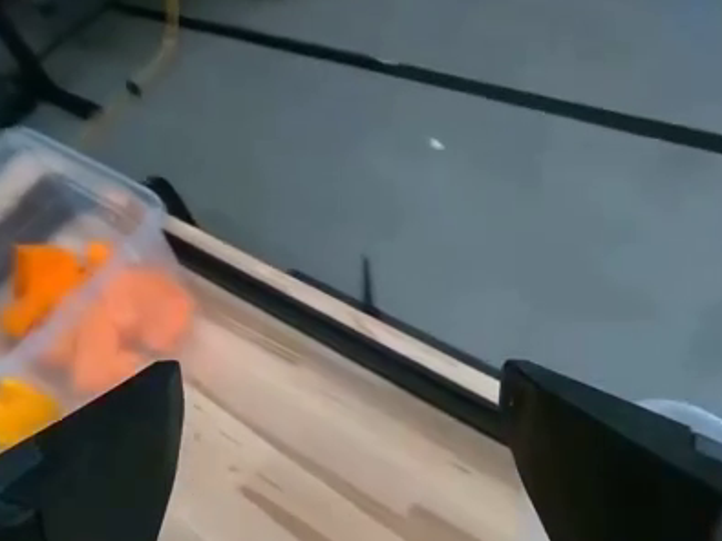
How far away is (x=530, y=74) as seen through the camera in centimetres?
213.2

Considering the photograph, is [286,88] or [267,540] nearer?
[267,540]

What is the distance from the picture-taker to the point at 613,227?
66.17 inches

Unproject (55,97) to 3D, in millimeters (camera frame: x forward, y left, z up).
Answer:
(2530, 1371, 778)

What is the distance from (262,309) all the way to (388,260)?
1.18 metres

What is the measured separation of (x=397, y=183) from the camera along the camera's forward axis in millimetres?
1911

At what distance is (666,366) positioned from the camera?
1.42 metres

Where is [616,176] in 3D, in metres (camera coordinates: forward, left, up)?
(1.792, -0.722, 0.269)

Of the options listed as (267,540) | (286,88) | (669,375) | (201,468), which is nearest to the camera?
(267,540)

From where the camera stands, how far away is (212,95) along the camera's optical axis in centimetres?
238.1

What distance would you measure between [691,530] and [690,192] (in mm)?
1867

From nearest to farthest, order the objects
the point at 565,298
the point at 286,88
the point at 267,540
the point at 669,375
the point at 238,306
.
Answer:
1. the point at 267,540
2. the point at 238,306
3. the point at 669,375
4. the point at 565,298
5. the point at 286,88

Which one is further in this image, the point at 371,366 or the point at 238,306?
the point at 238,306

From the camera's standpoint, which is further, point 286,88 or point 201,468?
point 286,88

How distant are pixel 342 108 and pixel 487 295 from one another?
0.96 m

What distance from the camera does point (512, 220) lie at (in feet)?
5.75

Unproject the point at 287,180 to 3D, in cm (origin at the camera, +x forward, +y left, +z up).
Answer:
(200.5, 25.3, 30.7)

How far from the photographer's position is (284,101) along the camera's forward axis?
227.5 centimetres

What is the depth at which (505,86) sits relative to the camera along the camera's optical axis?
6.930ft

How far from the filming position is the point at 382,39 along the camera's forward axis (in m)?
2.42

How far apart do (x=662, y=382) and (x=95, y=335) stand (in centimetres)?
130.4

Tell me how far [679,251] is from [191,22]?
2318 millimetres

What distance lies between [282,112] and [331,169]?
1.312 feet
